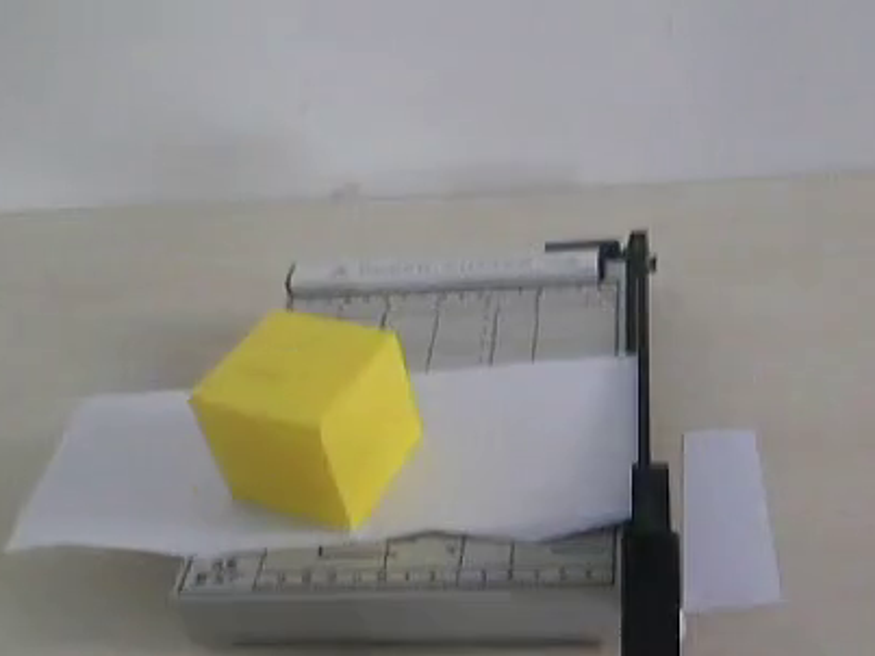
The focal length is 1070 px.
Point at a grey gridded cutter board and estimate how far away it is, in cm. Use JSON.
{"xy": [396, 589], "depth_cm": 41.1}
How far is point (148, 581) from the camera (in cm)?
48.0
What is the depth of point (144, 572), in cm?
48.3
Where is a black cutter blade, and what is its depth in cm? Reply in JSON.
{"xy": [650, 589], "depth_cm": 35.7}
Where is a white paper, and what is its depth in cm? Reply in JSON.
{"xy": [513, 444], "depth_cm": 46.1}
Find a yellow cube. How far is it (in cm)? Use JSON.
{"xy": [307, 413], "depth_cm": 40.0}
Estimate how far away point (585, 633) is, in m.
0.42
